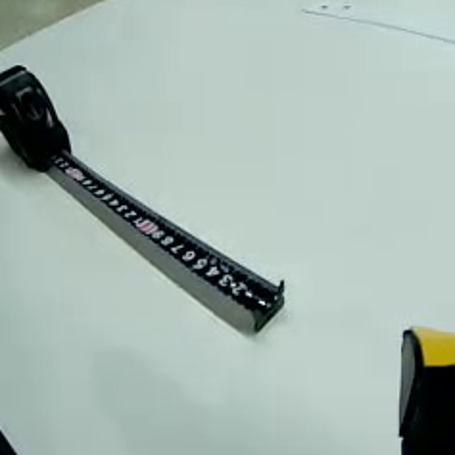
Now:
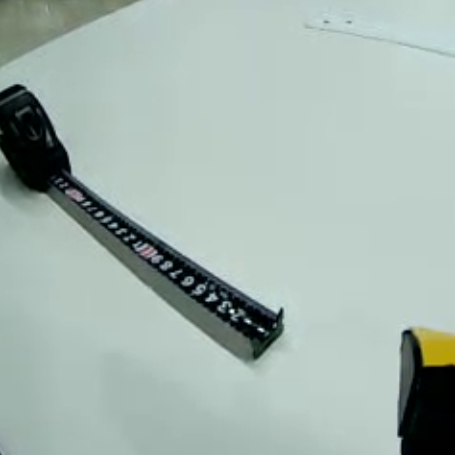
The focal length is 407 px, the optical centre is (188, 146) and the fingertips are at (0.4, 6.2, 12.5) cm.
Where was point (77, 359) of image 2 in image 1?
[74, 336]
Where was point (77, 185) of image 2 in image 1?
[78, 164]
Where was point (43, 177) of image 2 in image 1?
[43, 157]
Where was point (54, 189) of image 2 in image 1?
[55, 168]
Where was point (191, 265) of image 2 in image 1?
[192, 240]
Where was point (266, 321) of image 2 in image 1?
[267, 294]
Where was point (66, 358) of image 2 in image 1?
[66, 333]
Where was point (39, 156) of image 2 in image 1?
[40, 136]
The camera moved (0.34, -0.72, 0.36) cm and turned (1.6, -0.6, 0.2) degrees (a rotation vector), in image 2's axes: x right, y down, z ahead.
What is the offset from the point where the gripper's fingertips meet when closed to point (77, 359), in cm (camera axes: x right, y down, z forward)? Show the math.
Same point in image 1: (74, 336)
Lens distortion: too large to triangulate
Depth by eye ≈ 20.8 cm
Right of the camera ≈ -6.5 cm
Down from the camera ≈ 12.5 cm
From the fingertips = (right, down, depth) − fingertips = (-6.5, 12.5, 20.8) − (0.4, 6.2, 12.5) = (-6.9, 6.3, 8.3) cm
Would closing now pinch that exact spot? no
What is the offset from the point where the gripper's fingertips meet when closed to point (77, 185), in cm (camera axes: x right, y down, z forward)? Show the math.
Same point in image 1: (78, 164)
Lens distortion: small
Corrected for the turn = (78, 164) rotated by (-1.6, 0.6, -0.2) degrees = (82, 176)
Disparity in y = 176 − 185 = -9 px, too small to triangulate
Depth by eye ≈ 33.5 cm
Right of the camera ≈ -9.4 cm
Down from the camera ≈ 3.3 cm
From the fingertips = (right, down, depth) − fingertips = (-9.4, 3.3, 33.5) − (0.4, 6.2, 12.5) = (-9.8, -2.9, 21.0) cm
Would closing now pinch that exact spot? no
